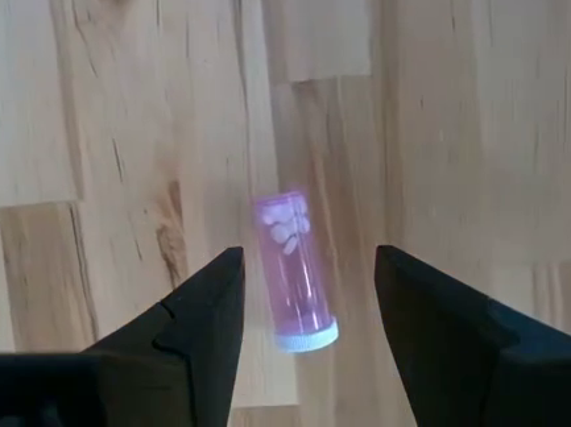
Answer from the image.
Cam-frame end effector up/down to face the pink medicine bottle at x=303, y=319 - Down
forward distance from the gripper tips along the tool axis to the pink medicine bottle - 5.4 cm
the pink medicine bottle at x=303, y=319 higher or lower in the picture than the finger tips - Lower
